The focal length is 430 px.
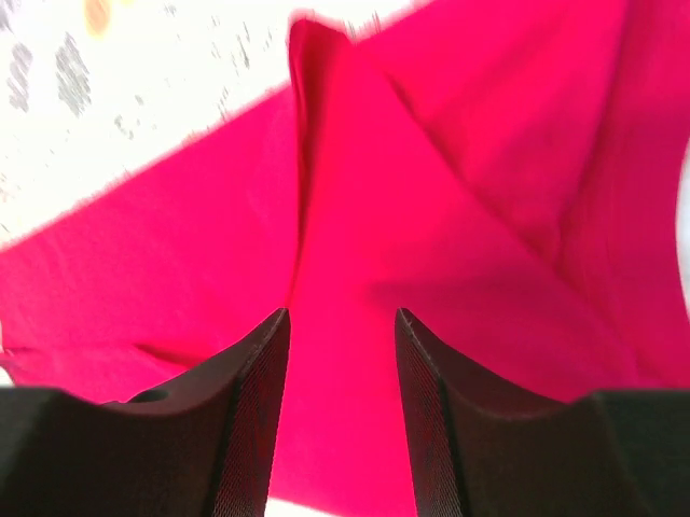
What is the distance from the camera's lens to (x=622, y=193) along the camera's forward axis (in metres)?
0.133

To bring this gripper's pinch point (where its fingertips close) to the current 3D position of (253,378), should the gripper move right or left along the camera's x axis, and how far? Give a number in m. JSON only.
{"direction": "left", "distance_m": 0.018}

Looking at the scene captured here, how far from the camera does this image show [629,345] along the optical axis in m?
0.141

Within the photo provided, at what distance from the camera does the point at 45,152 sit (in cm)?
35.9

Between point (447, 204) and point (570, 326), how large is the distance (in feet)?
0.203

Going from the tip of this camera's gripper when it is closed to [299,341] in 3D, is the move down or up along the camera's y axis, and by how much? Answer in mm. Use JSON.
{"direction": "down", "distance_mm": 23}

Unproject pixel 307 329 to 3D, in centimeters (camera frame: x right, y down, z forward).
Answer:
(-1.9, 3.4, 22.0)

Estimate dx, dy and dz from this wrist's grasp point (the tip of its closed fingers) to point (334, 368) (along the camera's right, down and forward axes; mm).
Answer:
(-4, 34, 63)

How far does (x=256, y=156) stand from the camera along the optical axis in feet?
0.712

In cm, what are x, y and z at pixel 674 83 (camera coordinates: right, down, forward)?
(9.2, -5.0, 11.7)

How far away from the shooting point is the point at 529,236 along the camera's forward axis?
14.9 centimetres

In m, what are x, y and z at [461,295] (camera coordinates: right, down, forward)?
(0.047, 0.013, 0.170)

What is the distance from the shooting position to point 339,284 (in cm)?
20.6

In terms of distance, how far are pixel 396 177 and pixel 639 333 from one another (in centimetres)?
10.3

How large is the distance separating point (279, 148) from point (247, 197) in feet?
0.114

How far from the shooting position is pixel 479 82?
0.482 feet

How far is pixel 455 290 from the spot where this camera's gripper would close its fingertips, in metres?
0.051

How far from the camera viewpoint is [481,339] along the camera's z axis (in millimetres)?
167

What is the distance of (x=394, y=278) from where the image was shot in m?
0.188

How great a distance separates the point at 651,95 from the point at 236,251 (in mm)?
195

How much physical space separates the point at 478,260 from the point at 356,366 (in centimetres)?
8.1

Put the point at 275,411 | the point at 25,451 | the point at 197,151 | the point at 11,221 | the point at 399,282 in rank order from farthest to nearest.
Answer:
the point at 11,221
the point at 197,151
the point at 399,282
the point at 275,411
the point at 25,451

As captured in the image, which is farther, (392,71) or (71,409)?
(392,71)

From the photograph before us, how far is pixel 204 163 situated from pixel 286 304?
0.094 m

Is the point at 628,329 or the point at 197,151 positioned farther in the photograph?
the point at 197,151

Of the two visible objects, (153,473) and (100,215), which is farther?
(100,215)

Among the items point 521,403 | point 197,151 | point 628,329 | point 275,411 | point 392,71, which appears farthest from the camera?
point 197,151
